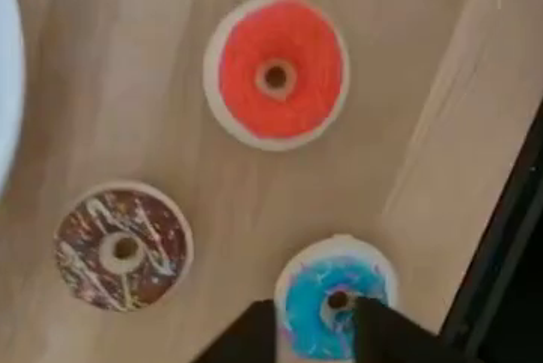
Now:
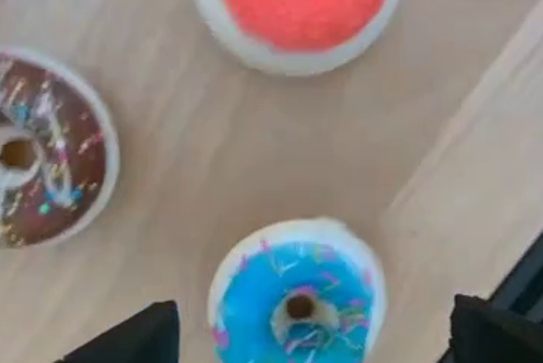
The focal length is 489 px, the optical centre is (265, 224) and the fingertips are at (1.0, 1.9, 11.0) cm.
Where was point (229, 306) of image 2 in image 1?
[290, 312]
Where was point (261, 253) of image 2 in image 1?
[302, 272]
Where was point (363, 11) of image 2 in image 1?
[329, 98]
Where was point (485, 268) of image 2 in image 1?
[464, 235]
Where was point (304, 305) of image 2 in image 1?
[340, 297]
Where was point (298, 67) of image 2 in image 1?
[296, 143]
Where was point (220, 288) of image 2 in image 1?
[281, 301]
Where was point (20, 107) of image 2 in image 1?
[126, 219]
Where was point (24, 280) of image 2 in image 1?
[147, 327]
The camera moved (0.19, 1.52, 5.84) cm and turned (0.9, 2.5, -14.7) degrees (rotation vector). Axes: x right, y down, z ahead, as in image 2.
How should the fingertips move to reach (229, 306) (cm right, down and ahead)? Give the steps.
In image 1: (290, 312)
Lens distortion: small
Without the rotation = (290, 312) rotated by (-0.9, -2.5, 14.7) degrees = (245, 321)
Shift in x = 245 - 229 = 16 px
Pixels from centre = 245 - 265 = -20 px
Depth = (focal length × move right - pixels from centre × move ahead) / shift = (489 × 0.19 - (-20) × 5.84) / 16 = (92.91 - (-116.8)) / 16 = 209.71 / 16 = 13.1 cm
Right of the camera = (x - centre x) × depth / focal length = (229 - 265) × 13.1 / 489 = -1.0 cm
Down from the camera = (y - centre y) × depth / focal length = (306 - 224) × 13.1 / 489 = 2.2 cm
Offset = (right, down, depth) - fingertips = (-1.0, 2.2, 13.1) - (1.0, 1.9, 11.0) = (-2.0, 0.3, 2.1) cm
Would closing now pinch that exact spot? no
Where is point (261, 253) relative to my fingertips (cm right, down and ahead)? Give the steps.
In image 1: (302, 272)
Lens distortion: small
Without the rotation = (302, 272) rotated by (-0.9, -2.5, 14.7) degrees = (267, 285)
Shift in y = 285 - 253 = 32 px
Pixels from centre = 285 - 224 = 61 px
Depth = (focal length × move down - pixels from centre × move ahead) / shift = (489 × 1.52 - 61 × 5.84) / 32 = (743.28 - 356.24) / 32 = 387.04 / 32 = 12.1 cm
Right of the camera = (x - centre x) × depth / focal length = (261 - 265) × 12.1 / 489 = -0.1 cm
Down from the camera = (y - centre y) × depth / focal length = (253 - 224) × 12.1 / 489 = 0.7 cm
Offset = (right, down, depth) - fingertips = (-0.1, 0.7, 12.1) - (1.0, 1.9, 11.0) = (-1.1, -1.2, 1.1) cm
Would closing now pinch that exact spot? maybe
